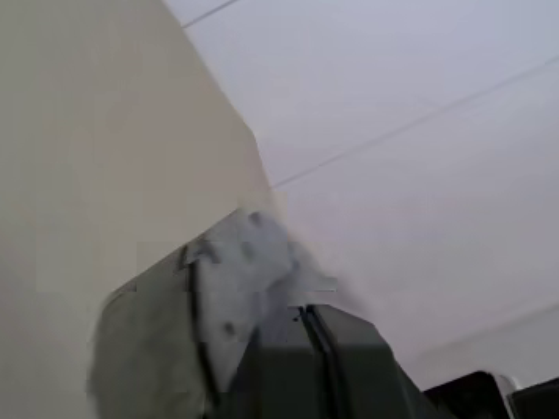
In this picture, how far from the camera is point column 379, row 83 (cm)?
88.0 centimetres
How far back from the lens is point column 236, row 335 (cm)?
9.5 centimetres
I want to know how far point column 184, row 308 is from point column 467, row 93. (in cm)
88.3 centimetres
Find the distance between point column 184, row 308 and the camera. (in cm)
9.4 centimetres
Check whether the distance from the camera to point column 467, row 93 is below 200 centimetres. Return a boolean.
true
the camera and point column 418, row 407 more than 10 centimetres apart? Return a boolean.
false
